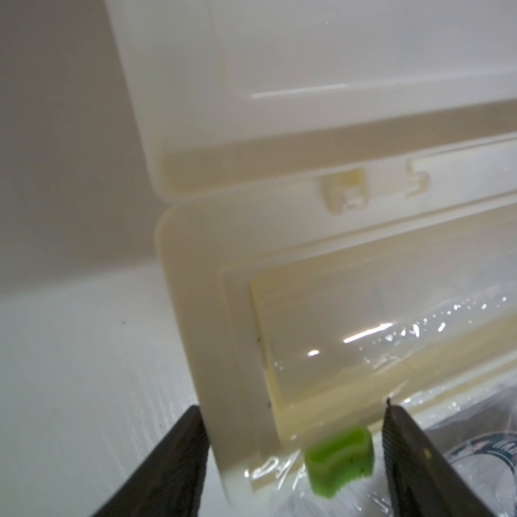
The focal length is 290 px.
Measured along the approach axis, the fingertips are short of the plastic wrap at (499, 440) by 86 mm.
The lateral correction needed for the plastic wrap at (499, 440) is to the right.
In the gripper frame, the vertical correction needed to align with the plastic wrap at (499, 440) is 146 mm down.
